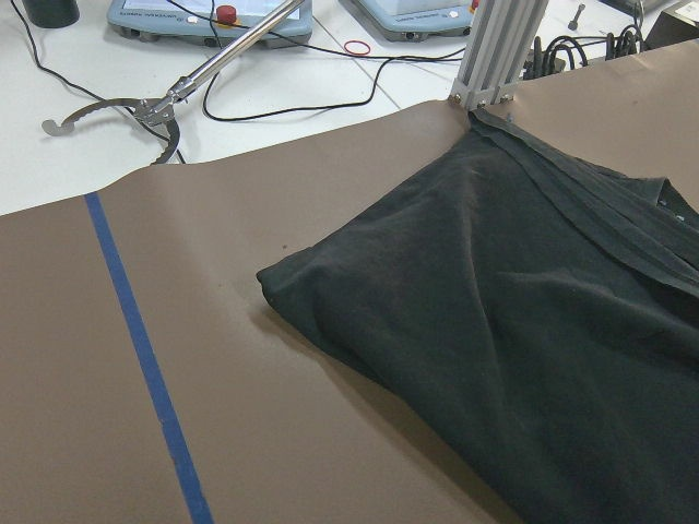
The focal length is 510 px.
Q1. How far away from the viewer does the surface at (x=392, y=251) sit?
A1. 15.6 inches

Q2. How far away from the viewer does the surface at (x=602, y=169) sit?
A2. 19.8 inches

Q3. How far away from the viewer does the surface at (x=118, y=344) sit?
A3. 13.2 inches

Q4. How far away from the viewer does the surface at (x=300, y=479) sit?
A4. 11.5 inches

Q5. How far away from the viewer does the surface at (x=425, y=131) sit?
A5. 20.2 inches

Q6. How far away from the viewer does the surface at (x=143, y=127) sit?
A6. 24.7 inches

